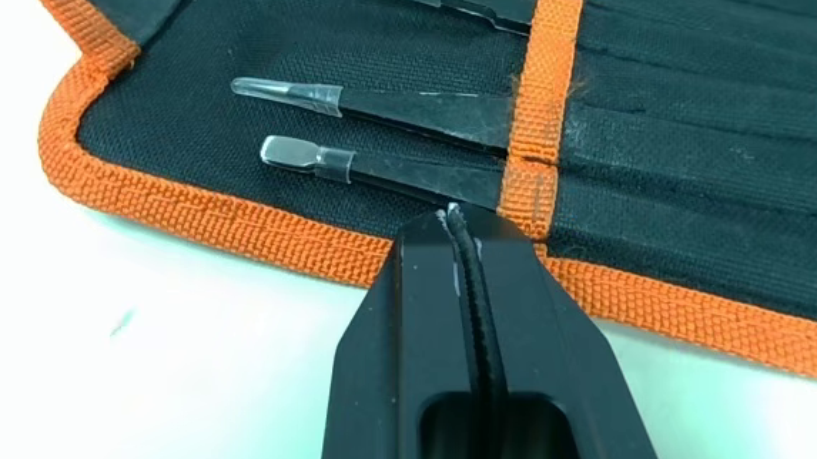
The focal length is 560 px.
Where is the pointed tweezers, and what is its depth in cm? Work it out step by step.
Location: (438, 183)
Endpoints: (259, 156), (499, 190)
Apparent size = sqrt((499 - 259)^2 + (190 - 156)^2) = 242 px
True size: about 4.6 cm
Depth = focal length * true size / apparent size = 560 * 4.6 / 242 = 10.6 cm
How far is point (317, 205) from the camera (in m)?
0.11
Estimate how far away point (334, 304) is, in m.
0.10
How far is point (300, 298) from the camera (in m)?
0.10
